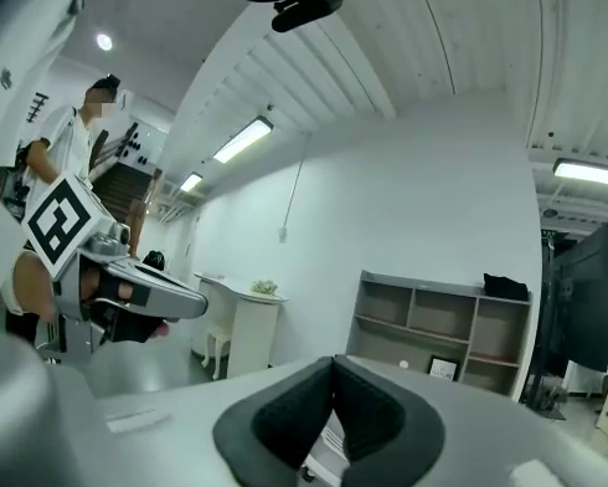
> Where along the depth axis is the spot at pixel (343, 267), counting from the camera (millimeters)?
About 1294 millimeters
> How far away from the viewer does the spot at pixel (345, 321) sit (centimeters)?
About 115.8 centimeters
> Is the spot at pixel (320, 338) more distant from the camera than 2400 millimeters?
No
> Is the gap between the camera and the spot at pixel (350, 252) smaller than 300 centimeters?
Yes
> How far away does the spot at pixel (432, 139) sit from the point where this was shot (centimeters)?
About 109.1 centimeters
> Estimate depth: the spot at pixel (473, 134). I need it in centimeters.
About 89.0 centimeters
